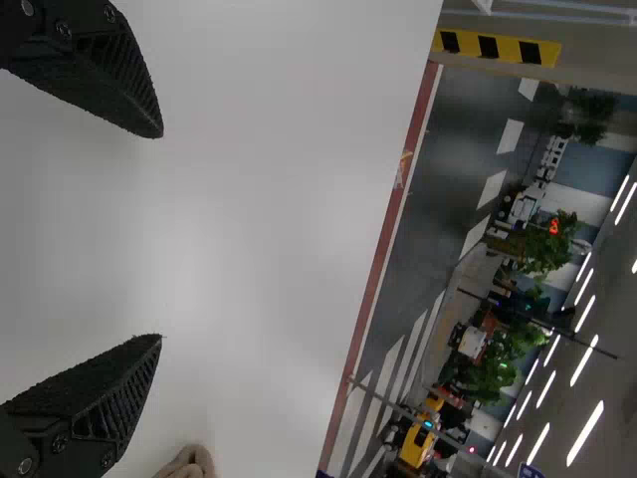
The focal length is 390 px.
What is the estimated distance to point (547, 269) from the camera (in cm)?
845.8

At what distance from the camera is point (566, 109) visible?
12094mm

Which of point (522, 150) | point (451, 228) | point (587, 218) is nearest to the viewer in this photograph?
point (451, 228)

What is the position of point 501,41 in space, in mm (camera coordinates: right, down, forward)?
(856, -906, 1809)

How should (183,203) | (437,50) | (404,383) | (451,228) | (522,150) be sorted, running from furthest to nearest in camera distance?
1. (522,150)
2. (404,383)
3. (451,228)
4. (437,50)
5. (183,203)

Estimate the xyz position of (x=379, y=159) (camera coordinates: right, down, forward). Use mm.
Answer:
(82, -100, 521)

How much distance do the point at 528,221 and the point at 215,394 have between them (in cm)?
1025.2

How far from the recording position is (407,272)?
167.81 inches

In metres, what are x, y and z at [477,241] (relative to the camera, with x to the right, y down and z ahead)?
(3.196, 0.127, 7.818)

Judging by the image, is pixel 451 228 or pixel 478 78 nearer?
pixel 478 78

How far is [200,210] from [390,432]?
7964mm

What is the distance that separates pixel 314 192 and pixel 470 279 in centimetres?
787.9

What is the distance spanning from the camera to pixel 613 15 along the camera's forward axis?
146.8cm

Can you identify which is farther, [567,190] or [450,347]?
[567,190]

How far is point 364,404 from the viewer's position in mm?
4876

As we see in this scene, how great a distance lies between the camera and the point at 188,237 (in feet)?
0.968

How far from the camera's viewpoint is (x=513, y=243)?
853.0 cm

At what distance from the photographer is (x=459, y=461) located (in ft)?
30.758

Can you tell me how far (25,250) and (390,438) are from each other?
819.4cm

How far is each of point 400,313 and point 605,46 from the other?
11.553 feet

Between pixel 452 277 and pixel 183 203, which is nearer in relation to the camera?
pixel 183 203

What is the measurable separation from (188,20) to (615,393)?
22.911 ft

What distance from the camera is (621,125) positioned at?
37.997 ft
